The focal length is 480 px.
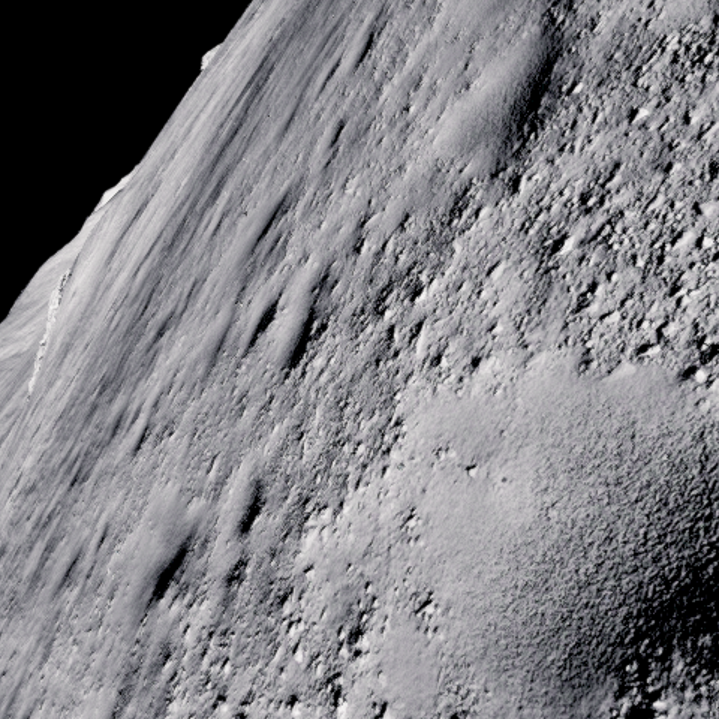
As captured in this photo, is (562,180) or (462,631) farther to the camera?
(562,180)

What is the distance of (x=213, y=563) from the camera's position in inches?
139

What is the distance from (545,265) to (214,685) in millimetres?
3043

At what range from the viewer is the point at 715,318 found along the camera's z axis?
153 cm

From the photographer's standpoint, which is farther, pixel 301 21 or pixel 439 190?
pixel 301 21

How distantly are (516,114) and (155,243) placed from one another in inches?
617

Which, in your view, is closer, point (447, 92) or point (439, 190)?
point (439, 190)

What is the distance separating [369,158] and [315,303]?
1453 mm

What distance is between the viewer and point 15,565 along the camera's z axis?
444 inches

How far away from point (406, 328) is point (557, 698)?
1.87 m

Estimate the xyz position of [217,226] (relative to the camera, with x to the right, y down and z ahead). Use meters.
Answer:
(-2.56, -2.38, 8.81)

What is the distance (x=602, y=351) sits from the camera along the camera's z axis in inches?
70.1

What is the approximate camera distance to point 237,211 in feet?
26.4

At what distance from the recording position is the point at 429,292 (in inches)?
109

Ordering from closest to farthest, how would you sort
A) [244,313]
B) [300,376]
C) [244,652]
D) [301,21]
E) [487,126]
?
[244,652]
[487,126]
[300,376]
[244,313]
[301,21]

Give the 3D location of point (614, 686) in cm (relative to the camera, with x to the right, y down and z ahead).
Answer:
(73, 94, 132)

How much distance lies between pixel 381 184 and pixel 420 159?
451mm

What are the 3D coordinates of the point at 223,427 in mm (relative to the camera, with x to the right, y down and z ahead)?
(-1273, 646, 4489)

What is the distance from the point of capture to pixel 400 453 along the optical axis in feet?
7.90

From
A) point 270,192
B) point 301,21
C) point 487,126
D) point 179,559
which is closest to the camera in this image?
point 487,126

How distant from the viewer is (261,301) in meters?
5.11

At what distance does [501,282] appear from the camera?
2347mm

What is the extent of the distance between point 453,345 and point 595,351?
754 mm
